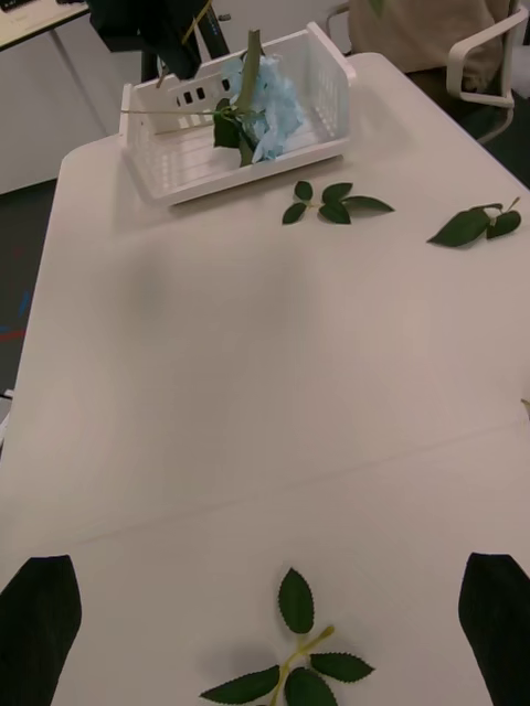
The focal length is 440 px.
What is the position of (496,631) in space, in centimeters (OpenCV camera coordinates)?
(4.7, 5.5, 8.5)

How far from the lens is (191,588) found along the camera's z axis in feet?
1.232

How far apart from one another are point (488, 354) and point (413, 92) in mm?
600

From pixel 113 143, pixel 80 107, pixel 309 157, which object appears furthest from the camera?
pixel 80 107

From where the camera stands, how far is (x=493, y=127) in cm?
129.9

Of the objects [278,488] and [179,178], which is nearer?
[278,488]

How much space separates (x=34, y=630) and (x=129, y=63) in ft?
8.295

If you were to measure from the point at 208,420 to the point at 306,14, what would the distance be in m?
2.304

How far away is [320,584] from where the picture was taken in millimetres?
356

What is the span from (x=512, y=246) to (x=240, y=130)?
45.0 centimetres

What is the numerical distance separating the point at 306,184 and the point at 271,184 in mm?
70

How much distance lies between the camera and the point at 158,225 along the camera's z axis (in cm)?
71.6

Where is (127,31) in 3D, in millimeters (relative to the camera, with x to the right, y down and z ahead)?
(-132, -324, 430)

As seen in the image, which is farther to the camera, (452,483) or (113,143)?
(113,143)

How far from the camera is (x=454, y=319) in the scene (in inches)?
18.90

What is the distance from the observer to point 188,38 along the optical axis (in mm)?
441

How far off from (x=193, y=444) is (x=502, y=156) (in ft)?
6.363

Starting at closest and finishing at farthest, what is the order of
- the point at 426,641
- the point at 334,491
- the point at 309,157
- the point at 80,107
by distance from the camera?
the point at 426,641 < the point at 334,491 < the point at 309,157 < the point at 80,107

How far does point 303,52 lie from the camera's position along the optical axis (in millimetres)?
782

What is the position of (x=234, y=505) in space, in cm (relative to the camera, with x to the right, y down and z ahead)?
(-2.3, 14.4, 41.1)

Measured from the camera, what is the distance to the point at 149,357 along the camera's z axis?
1.795 feet

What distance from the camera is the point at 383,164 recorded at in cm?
68.0
